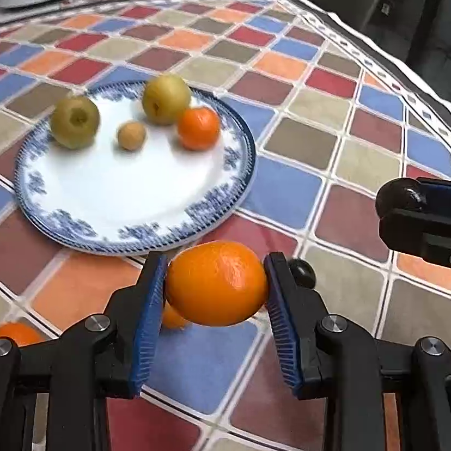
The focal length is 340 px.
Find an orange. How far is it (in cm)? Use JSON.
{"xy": [217, 283], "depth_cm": 10.0}
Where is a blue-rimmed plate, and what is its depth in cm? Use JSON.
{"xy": [132, 199], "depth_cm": 26.4}
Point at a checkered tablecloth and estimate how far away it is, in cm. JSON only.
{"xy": [290, 188], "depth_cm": 28.8}
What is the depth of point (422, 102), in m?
0.43
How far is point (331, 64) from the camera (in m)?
0.47
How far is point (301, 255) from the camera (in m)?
0.24
